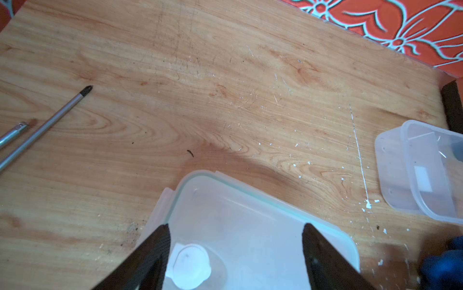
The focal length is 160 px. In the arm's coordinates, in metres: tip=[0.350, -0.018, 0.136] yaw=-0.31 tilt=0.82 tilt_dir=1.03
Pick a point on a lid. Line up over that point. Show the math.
Lid: pixel (238, 228)
Spot straight below the gripper: (211, 214)
Offset right in the image ≈ 0.036 m
Offset up in the image ≈ -0.017 m
Image right, in the arm's axes = (cos(yaw), sin(yaw)) = (cos(-0.31), sin(-0.31)) = (0.952, -0.305)
Image up, in the arm's axes = (-sin(yaw), cos(yaw)) = (0.305, 0.952)
Move = offset right × image right + offset up × image up = 0.036 × (0.952, -0.305) + (-0.017) × (0.305, 0.952) = (0.029, -0.027) m
Goal = tip + move = (0.350, -0.018) + (0.029, -0.027) = (0.379, -0.045) m
Length of the move = √(0.029² + (-0.027)²) = 0.040 m
Lined up to begin with (within 0.02 m)? 0.040 ≥ 0.02, so no
